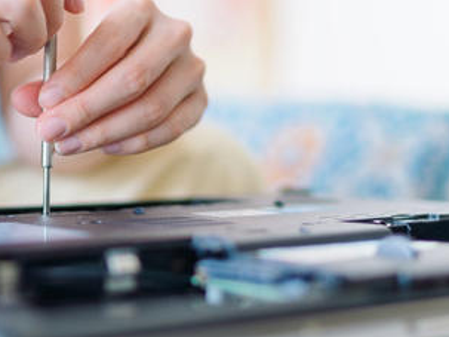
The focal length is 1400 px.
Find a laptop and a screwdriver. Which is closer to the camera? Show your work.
Laptop: at (190, 276), depth ≈ 55.1 cm
Screwdriver: at (46, 144), depth ≈ 69.7 cm
Comparison: 55.1 < 69.7
Closer: laptop
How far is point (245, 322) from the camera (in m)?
0.480
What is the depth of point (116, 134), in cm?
74.8
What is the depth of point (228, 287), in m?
0.527
